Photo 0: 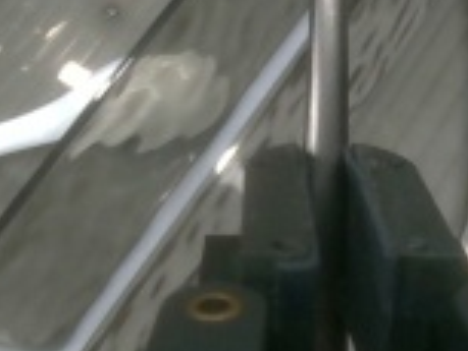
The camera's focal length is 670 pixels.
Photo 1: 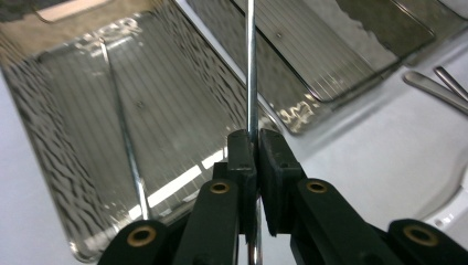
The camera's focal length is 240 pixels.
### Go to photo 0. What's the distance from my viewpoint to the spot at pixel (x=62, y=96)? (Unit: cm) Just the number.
28.0

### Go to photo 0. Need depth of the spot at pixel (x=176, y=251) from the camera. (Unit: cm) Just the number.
17.0

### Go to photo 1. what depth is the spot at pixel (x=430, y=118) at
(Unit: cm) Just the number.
28.3

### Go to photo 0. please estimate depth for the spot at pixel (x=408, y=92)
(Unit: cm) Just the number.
24.9

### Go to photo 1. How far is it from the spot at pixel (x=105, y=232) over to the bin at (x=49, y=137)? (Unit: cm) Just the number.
9.2

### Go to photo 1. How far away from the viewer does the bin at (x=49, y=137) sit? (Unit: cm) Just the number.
18.8

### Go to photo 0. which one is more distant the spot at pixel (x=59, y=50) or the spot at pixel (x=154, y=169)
spot at pixel (x=59, y=50)

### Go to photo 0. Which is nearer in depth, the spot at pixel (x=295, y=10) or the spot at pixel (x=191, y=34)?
spot at pixel (x=191, y=34)

